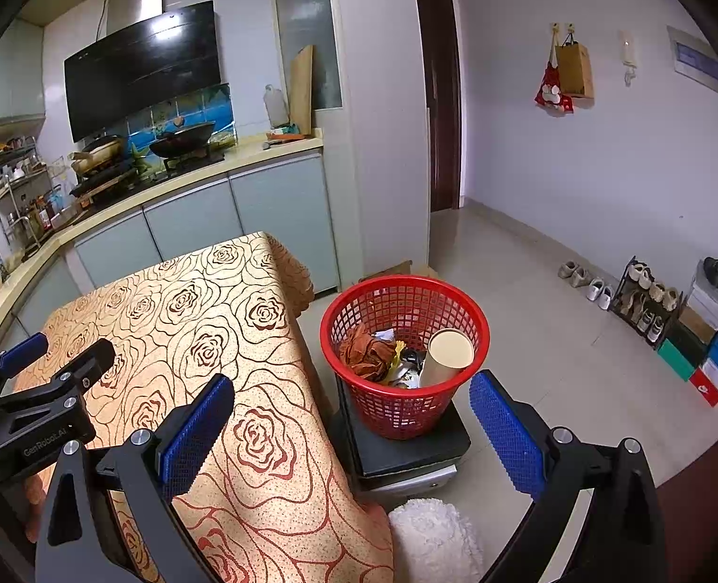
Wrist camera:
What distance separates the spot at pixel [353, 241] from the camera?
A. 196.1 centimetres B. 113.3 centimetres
B.
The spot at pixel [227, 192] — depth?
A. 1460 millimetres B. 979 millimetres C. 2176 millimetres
B.
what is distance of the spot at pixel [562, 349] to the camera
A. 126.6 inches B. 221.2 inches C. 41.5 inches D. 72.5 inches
C.
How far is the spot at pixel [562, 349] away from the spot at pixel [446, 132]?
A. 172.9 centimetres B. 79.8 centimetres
A.
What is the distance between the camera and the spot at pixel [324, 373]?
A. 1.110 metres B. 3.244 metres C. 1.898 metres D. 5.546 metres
A.
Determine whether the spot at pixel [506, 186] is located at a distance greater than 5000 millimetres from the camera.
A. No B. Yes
A.
